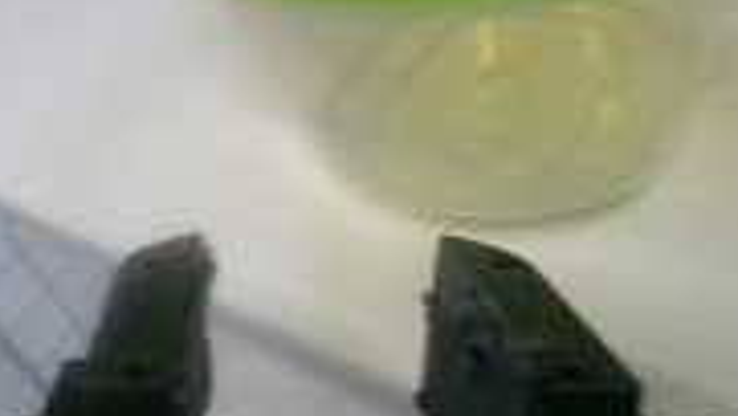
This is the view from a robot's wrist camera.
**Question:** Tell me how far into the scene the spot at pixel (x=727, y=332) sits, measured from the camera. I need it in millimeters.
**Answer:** 138 mm

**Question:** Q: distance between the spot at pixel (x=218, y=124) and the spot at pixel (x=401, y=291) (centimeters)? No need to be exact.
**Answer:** 6 cm

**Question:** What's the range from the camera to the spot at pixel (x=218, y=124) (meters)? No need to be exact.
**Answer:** 0.19 m

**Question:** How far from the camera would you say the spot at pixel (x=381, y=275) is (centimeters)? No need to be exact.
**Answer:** 16 cm

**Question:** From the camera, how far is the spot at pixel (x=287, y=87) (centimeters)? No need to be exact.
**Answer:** 19 cm

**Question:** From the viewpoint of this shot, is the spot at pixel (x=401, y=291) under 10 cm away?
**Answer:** no

